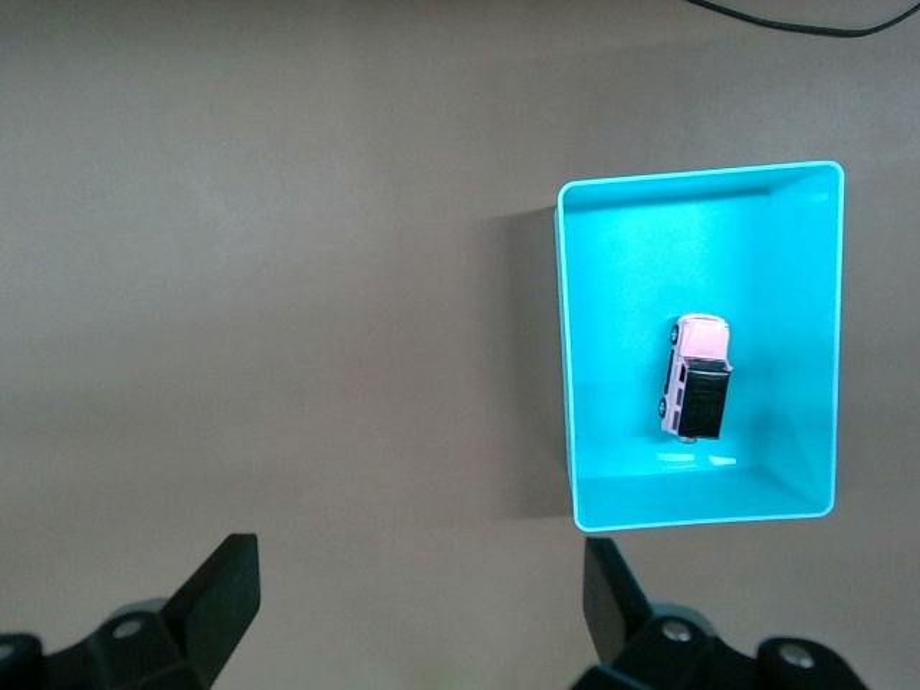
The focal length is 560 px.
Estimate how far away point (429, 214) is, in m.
0.566
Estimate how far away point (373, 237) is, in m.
0.571
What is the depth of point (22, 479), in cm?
62.5
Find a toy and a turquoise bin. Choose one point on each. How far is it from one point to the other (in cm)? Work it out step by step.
Toy: pixel (692, 408), depth: about 55.1 cm
Turquoise bin: pixel (739, 245), depth: about 55.8 cm
Offset in the image plane: about 17.2 cm
Depth offset = 55.8 - 55.1 = 0.7 cm
Distance = sqrt(offset in the image plane^2 + depth offset^2) = sqrt(17.2^2 + 0.7^2) = 17.2 cm
